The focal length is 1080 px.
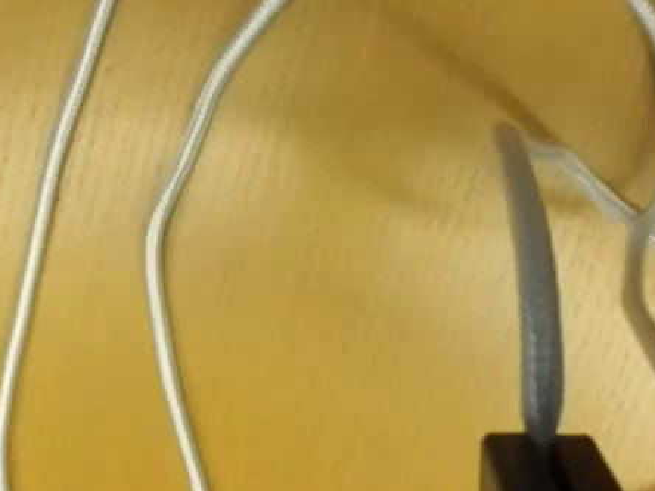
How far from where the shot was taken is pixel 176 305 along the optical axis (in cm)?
39.8

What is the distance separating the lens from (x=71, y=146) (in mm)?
386

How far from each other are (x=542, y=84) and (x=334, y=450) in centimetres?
15.4

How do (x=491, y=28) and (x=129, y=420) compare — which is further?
(x=129, y=420)

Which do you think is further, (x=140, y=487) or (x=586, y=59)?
(x=140, y=487)

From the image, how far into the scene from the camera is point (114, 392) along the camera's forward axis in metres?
0.406

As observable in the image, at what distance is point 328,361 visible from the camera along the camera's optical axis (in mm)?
402

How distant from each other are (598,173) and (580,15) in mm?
54

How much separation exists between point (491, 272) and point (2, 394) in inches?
7.38

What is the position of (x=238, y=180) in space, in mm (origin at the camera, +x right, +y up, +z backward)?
(-31, 22, -388)

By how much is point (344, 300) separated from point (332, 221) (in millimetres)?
29

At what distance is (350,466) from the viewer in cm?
41.1

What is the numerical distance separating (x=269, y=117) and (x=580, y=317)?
13.4 centimetres

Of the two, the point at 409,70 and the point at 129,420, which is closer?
the point at 409,70

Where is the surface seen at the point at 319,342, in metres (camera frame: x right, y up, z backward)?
(-0.003, -0.036, -0.400)

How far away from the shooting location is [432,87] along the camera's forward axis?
0.379 m

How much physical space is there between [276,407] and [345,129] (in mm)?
107

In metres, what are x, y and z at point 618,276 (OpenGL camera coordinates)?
(0.105, -0.011, -0.391)

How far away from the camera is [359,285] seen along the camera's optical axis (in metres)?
0.395

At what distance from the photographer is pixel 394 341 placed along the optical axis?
0.399 meters

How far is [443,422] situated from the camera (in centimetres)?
40.6
